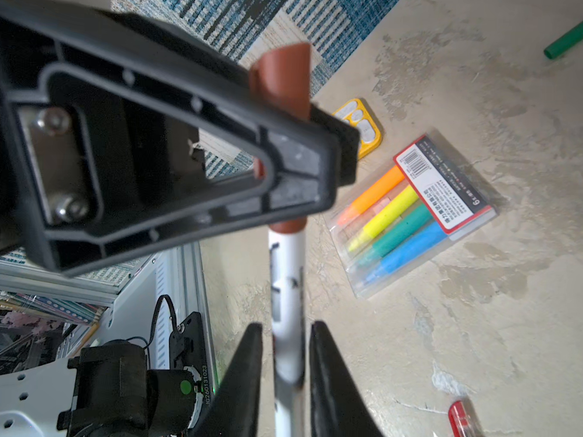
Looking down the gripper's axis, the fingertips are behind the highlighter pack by 17.0cm.
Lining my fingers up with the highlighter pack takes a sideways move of 12.0cm right.
